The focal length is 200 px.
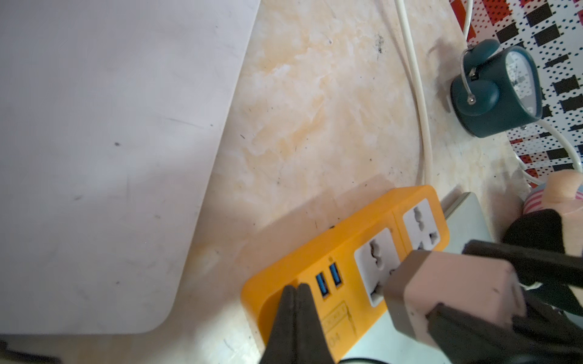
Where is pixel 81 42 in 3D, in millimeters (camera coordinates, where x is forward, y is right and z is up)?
(87, -90, 54)

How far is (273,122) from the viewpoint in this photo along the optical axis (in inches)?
5.50

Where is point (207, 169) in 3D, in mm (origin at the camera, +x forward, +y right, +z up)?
(104, -44, 5)

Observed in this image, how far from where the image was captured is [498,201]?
28.3 centimetres

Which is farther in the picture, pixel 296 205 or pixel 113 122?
pixel 296 205

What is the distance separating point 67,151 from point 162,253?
53 millimetres

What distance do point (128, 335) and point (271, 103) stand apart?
0.455ft

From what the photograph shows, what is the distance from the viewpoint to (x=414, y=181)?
20.4 centimetres

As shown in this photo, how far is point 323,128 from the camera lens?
159mm

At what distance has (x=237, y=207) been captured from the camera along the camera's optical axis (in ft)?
0.400

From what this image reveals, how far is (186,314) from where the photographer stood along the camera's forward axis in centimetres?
10.3

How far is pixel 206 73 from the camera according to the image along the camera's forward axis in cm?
10.9

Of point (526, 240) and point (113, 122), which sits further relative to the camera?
point (526, 240)

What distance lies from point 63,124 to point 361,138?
7.05 inches

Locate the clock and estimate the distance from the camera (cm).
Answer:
[492, 94], 21.6 cm

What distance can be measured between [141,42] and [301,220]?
0.125 m

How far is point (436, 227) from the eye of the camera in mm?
157

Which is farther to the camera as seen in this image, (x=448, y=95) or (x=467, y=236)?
(x=448, y=95)
